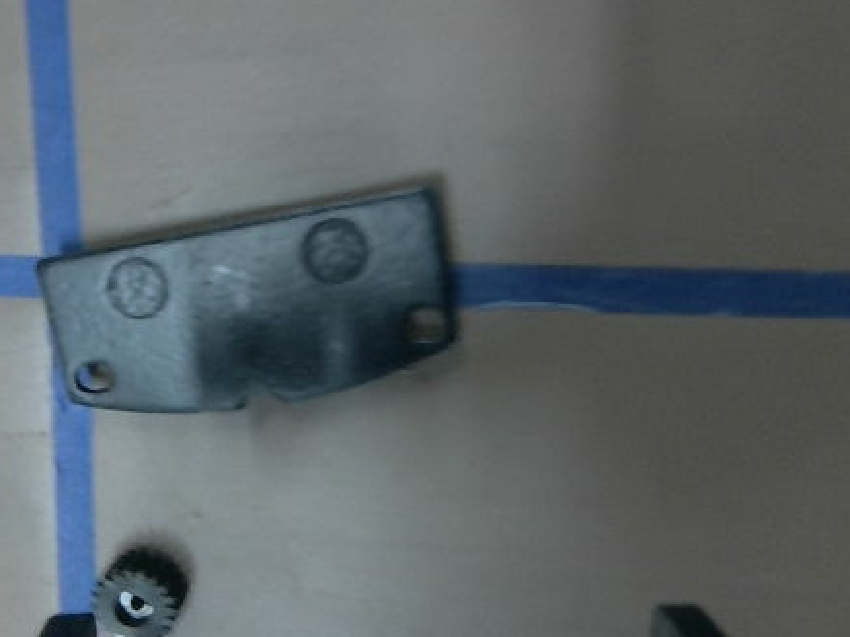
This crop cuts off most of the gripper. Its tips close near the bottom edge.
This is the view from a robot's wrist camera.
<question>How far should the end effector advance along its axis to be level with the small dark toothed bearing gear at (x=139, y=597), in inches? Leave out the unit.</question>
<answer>2.3</answer>
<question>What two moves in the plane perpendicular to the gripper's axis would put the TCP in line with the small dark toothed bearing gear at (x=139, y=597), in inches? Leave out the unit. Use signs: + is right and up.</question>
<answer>-2.0, -0.9</answer>
